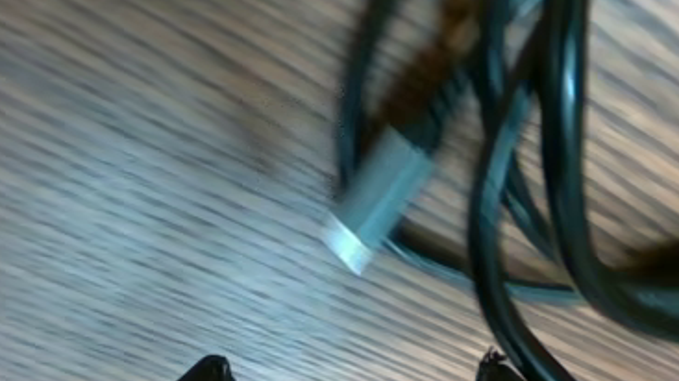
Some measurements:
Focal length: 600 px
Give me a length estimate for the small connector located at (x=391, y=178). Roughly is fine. 1 inch
